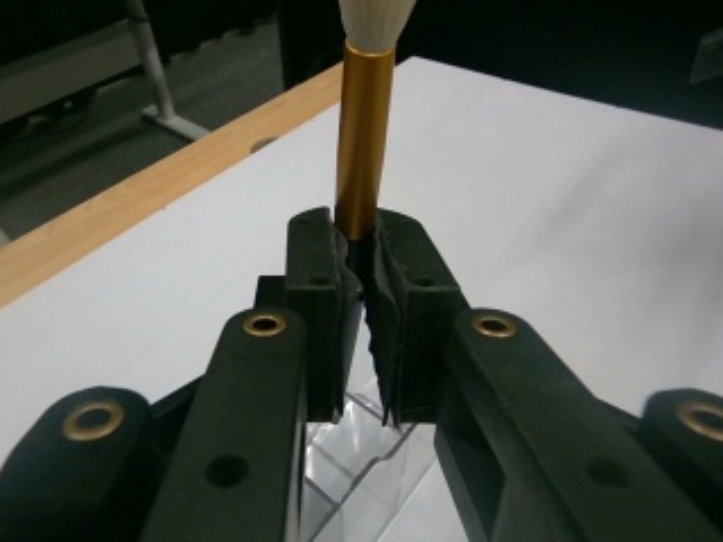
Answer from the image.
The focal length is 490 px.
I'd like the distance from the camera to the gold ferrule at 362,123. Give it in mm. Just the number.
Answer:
97
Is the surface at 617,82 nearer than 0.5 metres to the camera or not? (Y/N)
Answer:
N.
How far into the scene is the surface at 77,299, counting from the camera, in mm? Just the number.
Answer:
345
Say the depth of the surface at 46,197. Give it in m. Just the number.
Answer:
1.516
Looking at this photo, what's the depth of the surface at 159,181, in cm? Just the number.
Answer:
48.4
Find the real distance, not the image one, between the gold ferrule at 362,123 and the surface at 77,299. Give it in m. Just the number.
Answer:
0.329
